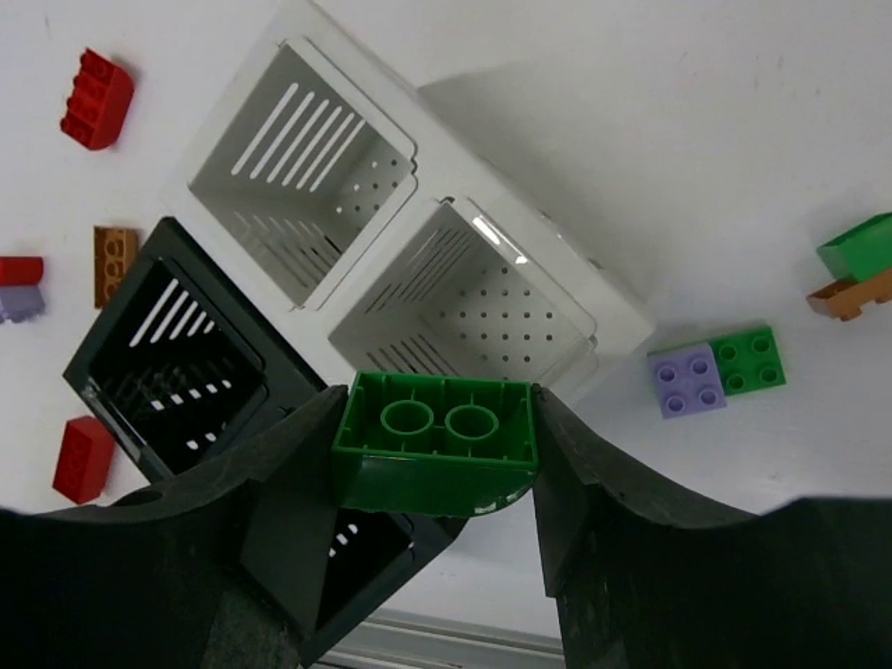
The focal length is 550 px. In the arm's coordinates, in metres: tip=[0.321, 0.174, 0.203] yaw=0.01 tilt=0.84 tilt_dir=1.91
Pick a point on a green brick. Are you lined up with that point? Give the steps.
Green brick: at (425, 445)
Going straight down, the gripper lands at: (436, 400)
Gap right in the image ≈ 0.005 m (measured in the arm's xy plane; from this camera angle, the point appears left of the landing spot)
Gap up in the image ≈ -0.006 m
Image right, in the arm's axes = (cos(yaw), sin(yaw)) = (cos(0.01), sin(0.01)) = (1.000, 0.010)
Image up, in the arm's axes = (-sin(yaw), cos(yaw)) = (-0.010, 1.000)
Move = gap right * image right + gap up * image up = 0.005 * (1.000, 0.010) + (-0.006) * (-0.010, 1.000) = (0.005, -0.006) m
Target = tip + move = (0.321, 0.174) + (0.005, -0.006) = (0.326, 0.168) m
Length of the move = sqrt(0.005^2 + (-0.006)^2) = 0.008 m
Lined up (within 0.02 m)? 0.008 < 0.02, so yes
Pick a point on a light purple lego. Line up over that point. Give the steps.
Light purple lego: at (686, 379)
Going straight down, the gripper lands at: (436, 400)
Gap right in the image ≈ 0.072 m
Gap up in the image ≈ -0.017 m (measured in the arm's xy plane; from this camera angle, the point appears above the landing spot)
Image right, in the arm's axes = (cos(yaw), sin(yaw)) = (cos(0.01), sin(0.01)) = (1.000, 0.010)
Image up, in the arm's axes = (-sin(yaw), cos(yaw)) = (-0.010, 1.000)
Move = gap right * image right + gap up * image up = 0.072 * (1.000, 0.010) + (-0.017) * (-0.010, 1.000) = (0.072, -0.016) m
Target = tip + move = (0.321, 0.174) + (0.072, -0.016) = (0.393, 0.158) m
Length of the move = sqrt(0.072^2 + (-0.016)^2) = 0.074 m
Lined up before moving (within 0.02 m)? 0.074 >= 0.02, so no
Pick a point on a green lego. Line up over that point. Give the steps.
Green lego: at (859, 254)
Going straight down, the gripper lands at: (436, 400)
Gap right in the image ≈ 0.141 m
Gap up in the image ≈ 0.046 m
Image right, in the arm's axes = (cos(yaw), sin(yaw)) = (cos(0.01), sin(0.01)) = (1.000, 0.010)
Image up, in the arm's axes = (-sin(yaw), cos(yaw)) = (-0.010, 1.000)
Move = gap right * image right + gap up * image up = 0.141 * (1.000, 0.010) + 0.046 * (-0.010, 1.000) = (0.141, 0.047) m
Target = tip + move = (0.321, 0.174) + (0.141, 0.047) = (0.462, 0.221) m
Length of the move = sqrt(0.141^2 + 0.047^2) = 0.149 m
Lined up before moving (within 0.02 m)? 0.149 >= 0.02, so no
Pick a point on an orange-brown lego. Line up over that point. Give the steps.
Orange-brown lego: at (116, 244)
Going straight down, the gripper lands at: (436, 400)
Gap right in the image ≈ -0.319 m
Gap up in the image ≈ 0.058 m
Image right, in the arm's axes = (cos(yaw), sin(yaw)) = (cos(0.01), sin(0.01)) = (1.000, 0.010)
Image up, in the arm's axes = (-sin(yaw), cos(yaw)) = (-0.010, 1.000)
Move = gap right * image right + gap up * image up = -0.319 * (1.000, 0.010) + 0.058 * (-0.010, 1.000) = (-0.320, 0.055) m
Target = tip + move = (0.321, 0.174) + (-0.320, 0.055) = (0.001, 0.229) m
Length of the move = sqrt((-0.320)^2 + 0.055^2) = 0.325 m
Lined up before moving (within 0.02 m)? 0.325 >= 0.02, so no
